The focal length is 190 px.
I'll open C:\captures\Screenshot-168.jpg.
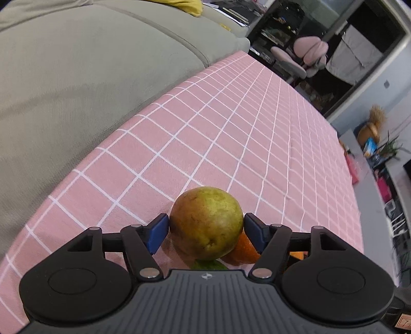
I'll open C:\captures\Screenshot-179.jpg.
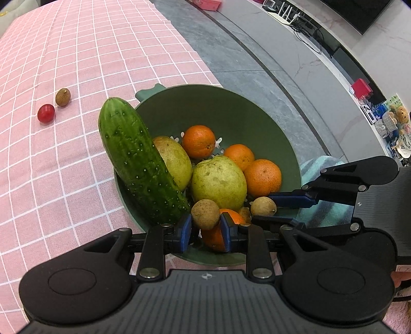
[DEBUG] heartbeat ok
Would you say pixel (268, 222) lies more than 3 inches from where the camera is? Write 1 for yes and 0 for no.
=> 1
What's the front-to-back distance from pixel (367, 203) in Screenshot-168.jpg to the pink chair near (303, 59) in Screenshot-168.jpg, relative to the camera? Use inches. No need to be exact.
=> Around 14 inches.
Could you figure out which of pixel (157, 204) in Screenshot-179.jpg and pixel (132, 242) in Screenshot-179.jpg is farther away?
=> Pixel (157, 204) in Screenshot-179.jpg.
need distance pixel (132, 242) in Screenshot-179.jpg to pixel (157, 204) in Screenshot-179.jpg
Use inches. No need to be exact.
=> Around 2 inches.
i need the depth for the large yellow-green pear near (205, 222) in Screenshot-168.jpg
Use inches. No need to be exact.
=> Around 5 inches.
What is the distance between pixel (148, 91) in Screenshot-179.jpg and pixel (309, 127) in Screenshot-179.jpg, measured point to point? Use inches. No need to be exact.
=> Around 45 inches.
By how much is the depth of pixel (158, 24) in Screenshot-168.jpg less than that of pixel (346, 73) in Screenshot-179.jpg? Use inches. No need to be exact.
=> 23 inches.
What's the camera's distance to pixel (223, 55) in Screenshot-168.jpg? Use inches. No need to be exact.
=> Around 24 inches.
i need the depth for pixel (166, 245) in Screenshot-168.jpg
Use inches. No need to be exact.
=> Around 7 inches.
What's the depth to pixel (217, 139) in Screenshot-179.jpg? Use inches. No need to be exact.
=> Around 11 inches.
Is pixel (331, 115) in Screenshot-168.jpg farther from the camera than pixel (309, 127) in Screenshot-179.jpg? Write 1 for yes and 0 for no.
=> 1
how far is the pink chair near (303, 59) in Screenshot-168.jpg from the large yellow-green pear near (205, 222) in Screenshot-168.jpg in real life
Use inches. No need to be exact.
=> Around 90 inches.
